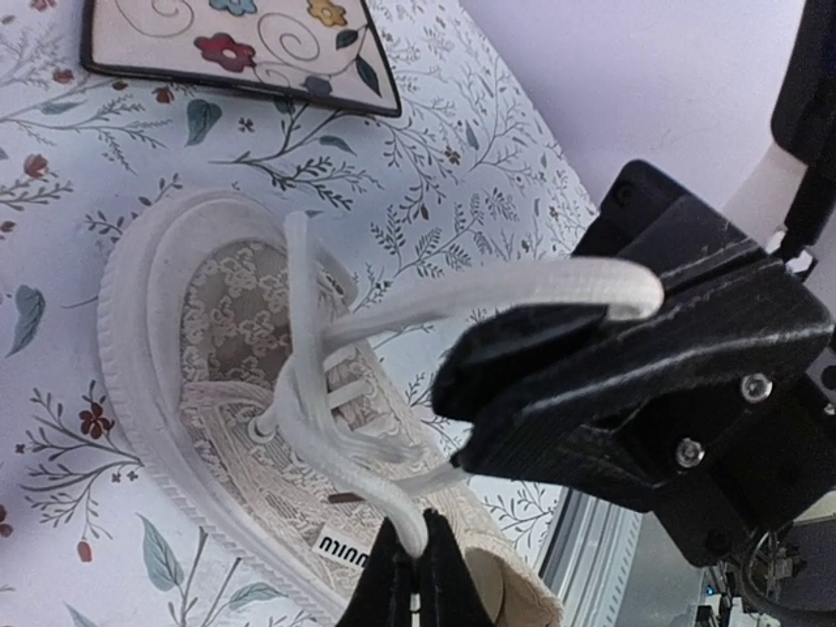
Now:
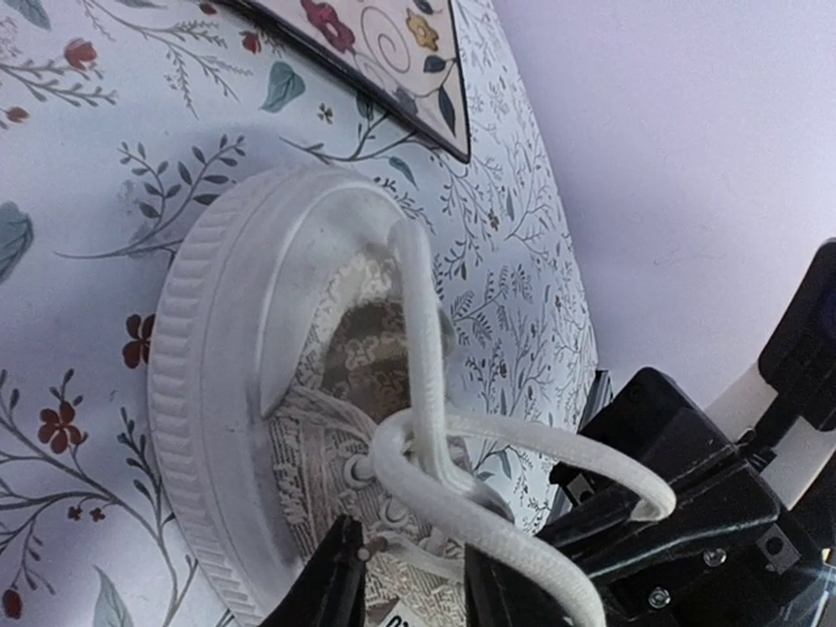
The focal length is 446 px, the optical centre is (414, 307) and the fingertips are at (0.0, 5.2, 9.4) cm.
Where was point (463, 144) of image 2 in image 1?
[390, 100]
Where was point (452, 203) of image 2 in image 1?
[398, 155]
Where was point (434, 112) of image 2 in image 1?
[354, 83]
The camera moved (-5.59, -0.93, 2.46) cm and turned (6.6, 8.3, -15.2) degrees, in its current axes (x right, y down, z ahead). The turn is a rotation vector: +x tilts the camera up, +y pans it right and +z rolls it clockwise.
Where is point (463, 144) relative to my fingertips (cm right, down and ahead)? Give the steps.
Match in image 1: (390, 100)
Lens distortion: small
With the camera's turn undone = (390, 100) rotated by (-6.6, -8.3, 15.2) degrees = (375, 150)
Parallax in x = 375 - 463 = -88 px
Pixels from centre = 375 - 414 = -39 px
Depth = (focal length · move right - pixels from centre · move ahead) / parallax = (446 · (-5.59) - (-39) · 2.46) / (-88) = (-2493.14 - (-95.94)) / (-88) = -2397.2 / (-88) = 27.2 cm
Right of the camera ≈ 3.1 cm
Down from the camera ≈ -10.5 cm
Offset = (right, down, depth) - fingertips = (3.1, -10.5, 27.2) - (0.0, 5.2, 9.4) = (3.1, -15.7, 17.8) cm
Between the fingers? no
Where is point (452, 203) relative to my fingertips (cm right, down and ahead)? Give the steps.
Match in image 1: (398, 155)
Lens distortion: small
With the camera's turn undone = (398, 155) rotated by (-6.6, -8.3, 15.2) degrees = (368, 201)
Parallax in x = 368 - 452 = -84 px
Pixels from centre = 368 - 414 = -46 px
Depth = (focal length · move right - pixels from centre · move ahead) / parallax = (446 · (-5.59) - (-46) · 2.46) / (-84) = (-2493.14 - (-113.16)) / (-84) = -2379.98 / (-84) = 28.3 cm
Right of the camera ≈ 2.5 cm
Down from the camera ≈ -6.8 cm
Offset = (right, down, depth) - fingertips = (2.5, -6.8, 28.3) - (0.0, 5.2, 9.4) = (2.5, -12.0, 18.9) cm
Between the fingers? no
